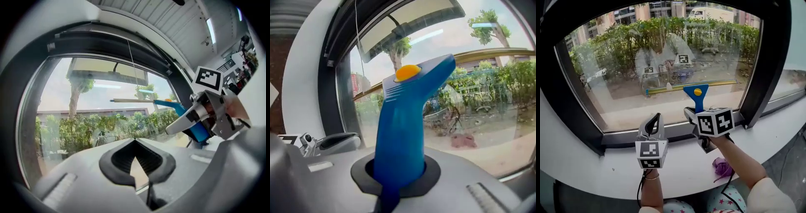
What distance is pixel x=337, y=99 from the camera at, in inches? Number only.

15.3

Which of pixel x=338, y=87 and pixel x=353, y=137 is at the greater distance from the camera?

pixel x=338, y=87

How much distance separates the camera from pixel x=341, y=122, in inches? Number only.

15.5

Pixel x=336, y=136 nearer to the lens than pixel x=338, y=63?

Yes.

